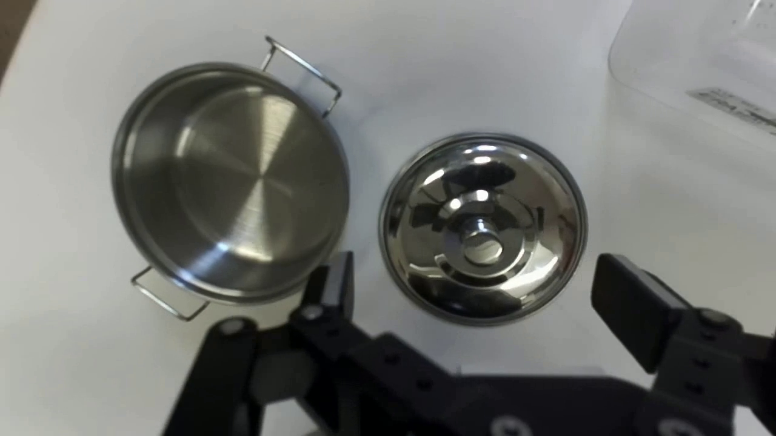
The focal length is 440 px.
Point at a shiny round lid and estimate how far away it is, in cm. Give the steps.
Location: (483, 217)
Edge pixels: (380, 229), (586, 229)
Size in pixels = 586 - 380 = 206 px
Physical size ≈ 9.4 cm
Distance = focal length * physical size / size in pixels = 440 * 9.4 / 206 = 20.1 cm
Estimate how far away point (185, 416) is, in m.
0.081
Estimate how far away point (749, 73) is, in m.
0.173
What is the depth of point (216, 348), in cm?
9.9
